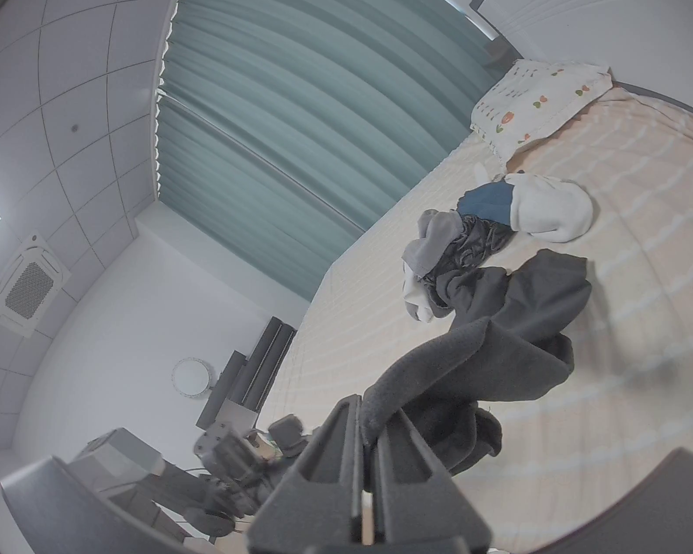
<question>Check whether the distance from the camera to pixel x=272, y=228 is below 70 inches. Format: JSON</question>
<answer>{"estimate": false}</answer>
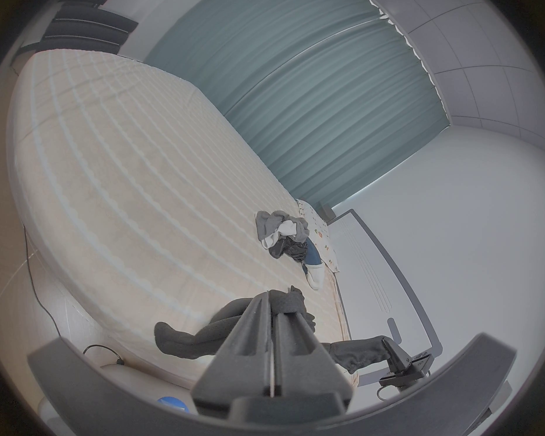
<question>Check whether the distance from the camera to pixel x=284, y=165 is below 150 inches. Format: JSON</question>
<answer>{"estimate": true}</answer>
